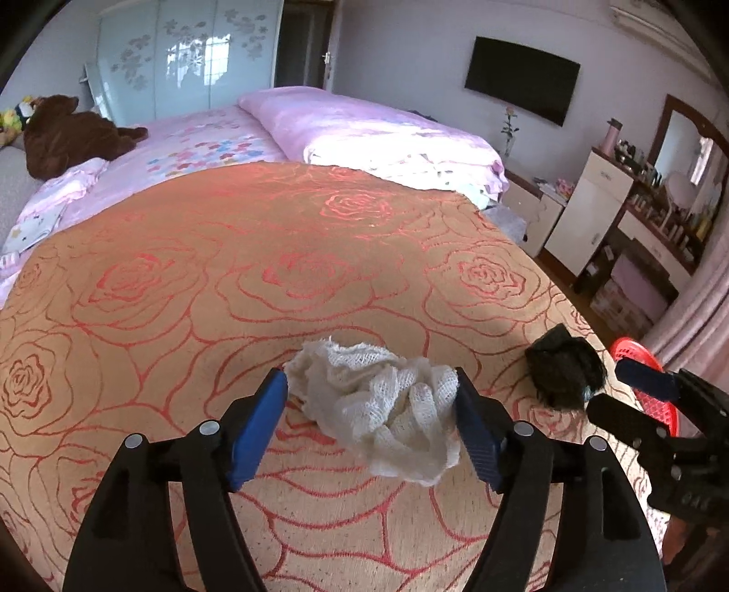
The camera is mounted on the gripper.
distance camera to the crumpled white gauze cloth near <377, 405>: 9.7 cm
direct distance the surface at <348, 255>–the bag near <562, 373>: 17.9 cm
greater camera distance (the bag near <562, 373>, the orange rose-patterned table cover near <227, 283>): the orange rose-patterned table cover
lens-to-surface at <345, 171> distance: 38.7 cm
camera depth of the surface at <363, 66>: 260.5 cm
further back: the surface at <542, 383> or the surface at <327, 457>: the surface at <542, 383>
depth at the surface at <180, 115>: 140.8 cm
the surface at <418, 151> distance from viewpoint: 72.0 cm
